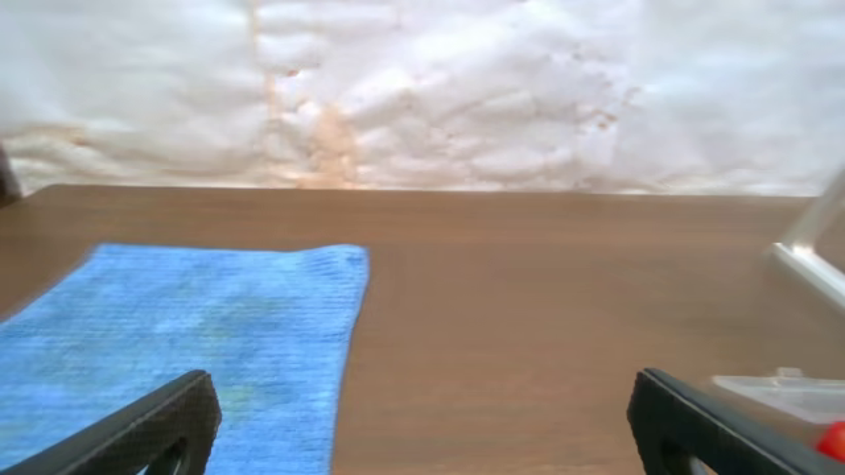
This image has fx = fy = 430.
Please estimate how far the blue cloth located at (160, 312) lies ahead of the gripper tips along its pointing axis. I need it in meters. approximately 0.224 meters
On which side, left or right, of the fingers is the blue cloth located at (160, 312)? left
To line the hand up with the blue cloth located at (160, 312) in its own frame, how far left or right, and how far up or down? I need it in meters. left by 0.241 meters and down by 0.153 meters
